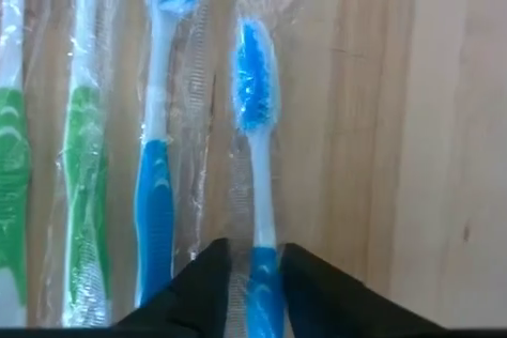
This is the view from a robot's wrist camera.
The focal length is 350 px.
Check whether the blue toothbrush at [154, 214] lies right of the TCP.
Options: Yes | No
No
